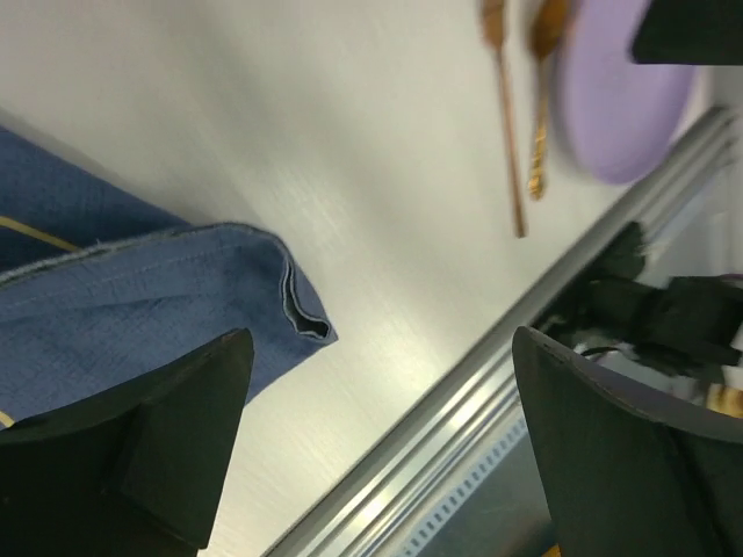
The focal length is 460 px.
Is the gap between the fingertips and the cloth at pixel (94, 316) smaller than 0.1 meters? No
how far from the lilac plate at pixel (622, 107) are the gripper tips right now ~0.417 meters
